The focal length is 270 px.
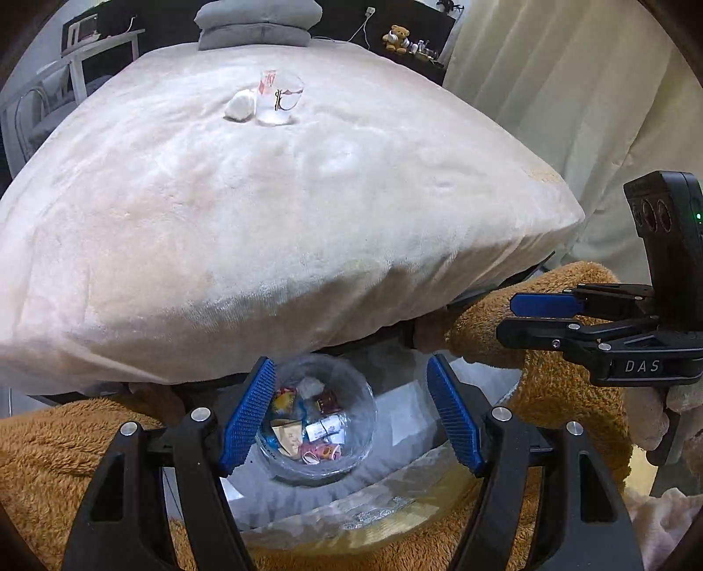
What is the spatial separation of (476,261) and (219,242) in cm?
34.5

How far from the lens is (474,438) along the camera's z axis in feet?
0.219

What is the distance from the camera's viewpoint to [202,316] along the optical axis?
0.214 meters

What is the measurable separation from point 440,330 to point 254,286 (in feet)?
1.483

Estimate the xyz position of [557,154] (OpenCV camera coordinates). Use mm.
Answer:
(987, -670, 902)

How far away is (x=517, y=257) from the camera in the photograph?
18.01 inches

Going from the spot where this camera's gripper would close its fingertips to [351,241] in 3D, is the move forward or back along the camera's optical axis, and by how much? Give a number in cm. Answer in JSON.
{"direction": "forward", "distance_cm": 14.2}

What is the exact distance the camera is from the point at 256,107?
1.098ft

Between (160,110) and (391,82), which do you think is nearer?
(160,110)

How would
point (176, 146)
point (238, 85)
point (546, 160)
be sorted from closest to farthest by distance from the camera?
point (176, 146)
point (238, 85)
point (546, 160)

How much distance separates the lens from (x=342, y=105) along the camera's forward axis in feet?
1.401

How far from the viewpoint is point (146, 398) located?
29.2 cm

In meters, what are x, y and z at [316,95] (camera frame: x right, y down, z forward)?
(-0.074, -0.392, 0.431)

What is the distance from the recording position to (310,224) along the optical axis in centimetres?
26.3

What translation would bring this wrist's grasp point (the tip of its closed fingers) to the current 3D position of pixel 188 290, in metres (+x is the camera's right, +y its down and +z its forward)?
(-0.141, -0.037, 0.071)

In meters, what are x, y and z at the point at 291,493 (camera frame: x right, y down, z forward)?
(-0.138, 0.447, 0.476)

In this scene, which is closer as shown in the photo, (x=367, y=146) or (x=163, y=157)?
(x=163, y=157)

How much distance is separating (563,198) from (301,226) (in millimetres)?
698

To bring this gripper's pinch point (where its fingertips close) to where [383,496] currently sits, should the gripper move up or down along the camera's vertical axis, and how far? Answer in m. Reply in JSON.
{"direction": "down", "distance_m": 0.303}

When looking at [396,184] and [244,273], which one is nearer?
[244,273]

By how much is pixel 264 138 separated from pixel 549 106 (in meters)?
1.473

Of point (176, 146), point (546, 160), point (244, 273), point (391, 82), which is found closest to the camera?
point (244, 273)

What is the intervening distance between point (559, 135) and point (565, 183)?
0.635m

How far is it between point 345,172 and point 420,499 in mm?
446

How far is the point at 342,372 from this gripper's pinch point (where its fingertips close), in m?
0.430

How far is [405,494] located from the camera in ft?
1.082

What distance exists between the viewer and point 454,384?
0.302ft
